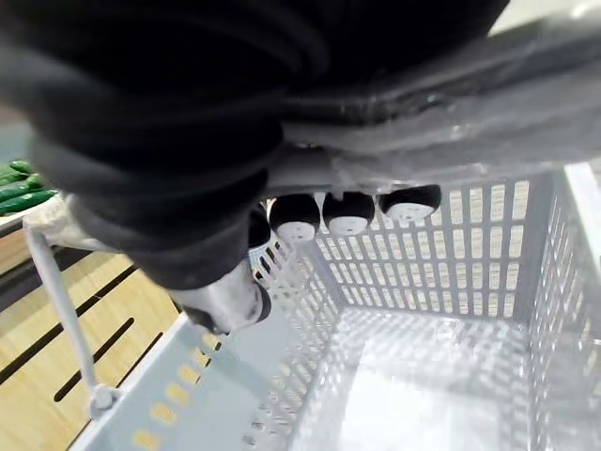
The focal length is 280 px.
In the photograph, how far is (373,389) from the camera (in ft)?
1.021

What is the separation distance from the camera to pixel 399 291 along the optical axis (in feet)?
1.086

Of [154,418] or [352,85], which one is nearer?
[352,85]

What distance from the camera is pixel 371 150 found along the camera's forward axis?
75 mm

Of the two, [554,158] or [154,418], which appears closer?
[554,158]

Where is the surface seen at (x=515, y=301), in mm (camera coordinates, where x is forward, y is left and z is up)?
(267, -210, -61)

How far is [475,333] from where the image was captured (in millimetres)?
307

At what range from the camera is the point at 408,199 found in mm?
103

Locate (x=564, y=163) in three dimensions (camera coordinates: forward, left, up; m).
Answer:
(0.066, -0.064, 0.017)

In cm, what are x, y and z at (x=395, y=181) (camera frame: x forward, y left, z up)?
(8.4, -3.0, 1.6)

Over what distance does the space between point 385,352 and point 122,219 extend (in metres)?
0.334

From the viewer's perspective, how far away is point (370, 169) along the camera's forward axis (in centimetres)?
8.0

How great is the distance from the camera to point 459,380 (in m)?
0.293

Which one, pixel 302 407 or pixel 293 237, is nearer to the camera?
pixel 293 237

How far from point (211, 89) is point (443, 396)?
0.349 meters

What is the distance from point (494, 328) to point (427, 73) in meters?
0.325

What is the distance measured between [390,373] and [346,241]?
15.4cm

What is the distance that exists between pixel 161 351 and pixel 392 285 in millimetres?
247

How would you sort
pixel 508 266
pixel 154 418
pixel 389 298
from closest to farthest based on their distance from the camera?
pixel 154 418, pixel 508 266, pixel 389 298

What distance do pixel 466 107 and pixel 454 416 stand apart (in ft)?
1.042

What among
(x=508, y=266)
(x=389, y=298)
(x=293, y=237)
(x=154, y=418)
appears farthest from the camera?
(x=389, y=298)

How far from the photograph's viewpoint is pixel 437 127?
2.61 inches

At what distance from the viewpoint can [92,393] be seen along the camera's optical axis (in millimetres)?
188
